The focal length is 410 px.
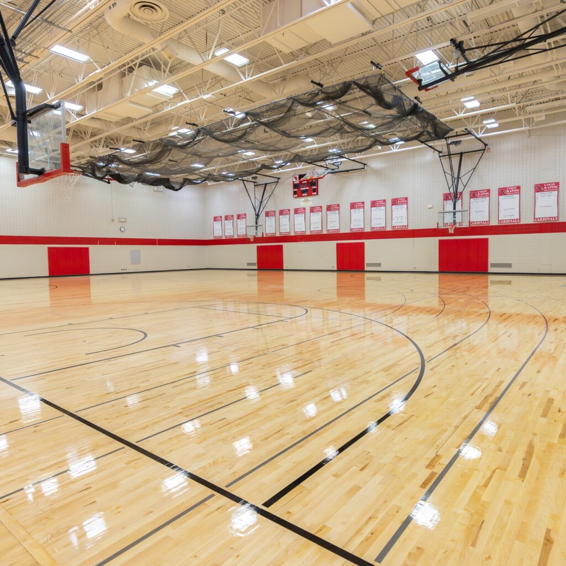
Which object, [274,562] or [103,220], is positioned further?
[103,220]

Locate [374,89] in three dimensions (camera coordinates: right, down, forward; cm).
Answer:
(195, -413, 876)

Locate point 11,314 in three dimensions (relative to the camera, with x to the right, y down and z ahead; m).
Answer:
(-5.34, 0.62, 8.08)

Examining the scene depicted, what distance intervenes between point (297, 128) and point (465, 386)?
9.09m

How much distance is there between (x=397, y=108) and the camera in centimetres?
948

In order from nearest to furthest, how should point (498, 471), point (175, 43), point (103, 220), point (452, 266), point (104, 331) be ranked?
1. point (498, 471)
2. point (104, 331)
3. point (175, 43)
4. point (452, 266)
5. point (103, 220)

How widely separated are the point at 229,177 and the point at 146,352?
12.7 m

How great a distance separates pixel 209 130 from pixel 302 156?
386cm

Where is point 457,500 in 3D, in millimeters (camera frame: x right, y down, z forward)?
(806, 1006, 1896)

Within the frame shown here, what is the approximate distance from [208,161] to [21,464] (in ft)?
42.4

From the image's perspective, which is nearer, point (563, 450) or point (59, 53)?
point (563, 450)

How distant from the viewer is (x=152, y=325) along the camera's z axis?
6641mm

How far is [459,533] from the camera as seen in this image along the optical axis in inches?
65.9

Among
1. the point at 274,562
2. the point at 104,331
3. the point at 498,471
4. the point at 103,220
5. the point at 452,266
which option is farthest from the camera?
the point at 103,220

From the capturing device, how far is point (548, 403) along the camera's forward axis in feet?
10.1

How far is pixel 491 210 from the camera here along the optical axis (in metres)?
17.7

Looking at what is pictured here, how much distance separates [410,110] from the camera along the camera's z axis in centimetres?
959

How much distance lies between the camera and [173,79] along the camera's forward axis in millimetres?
10703

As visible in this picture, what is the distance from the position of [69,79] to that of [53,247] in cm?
1055

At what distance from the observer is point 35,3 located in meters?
6.87

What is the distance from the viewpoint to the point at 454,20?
32.2ft

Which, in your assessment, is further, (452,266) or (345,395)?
(452,266)

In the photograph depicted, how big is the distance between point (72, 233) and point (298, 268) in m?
12.4
